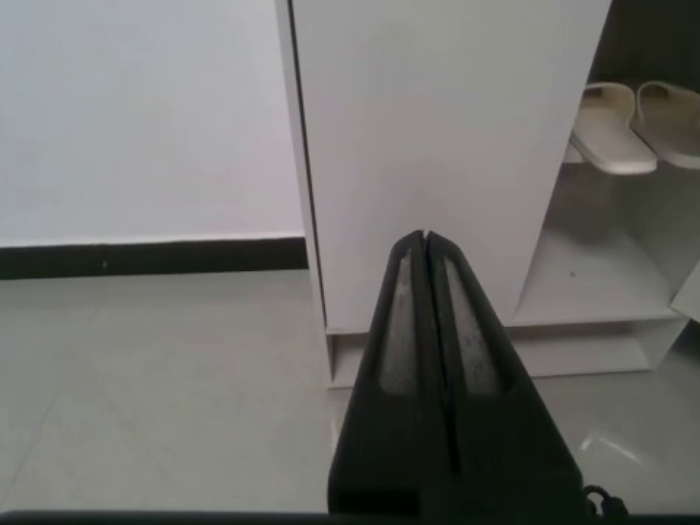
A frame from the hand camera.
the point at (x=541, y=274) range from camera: 717 millimeters
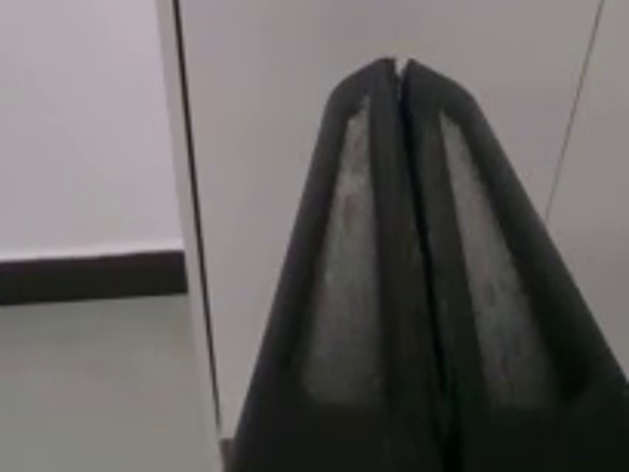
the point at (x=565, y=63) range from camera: 642 millimeters
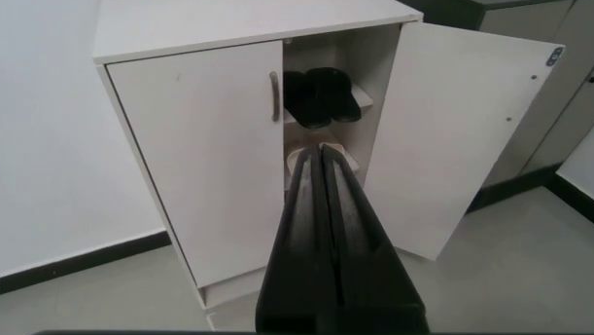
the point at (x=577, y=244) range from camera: 1224 millimeters
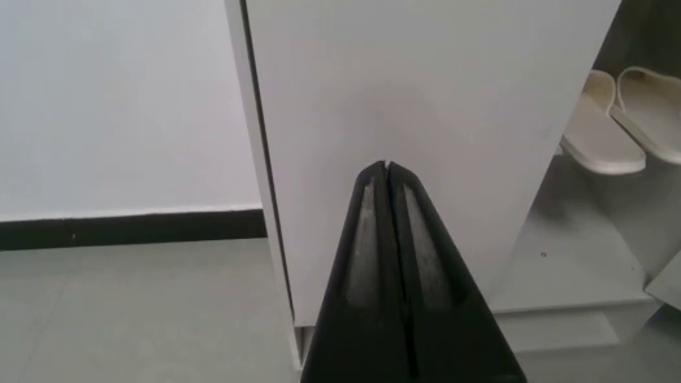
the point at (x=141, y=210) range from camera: 781 millimeters
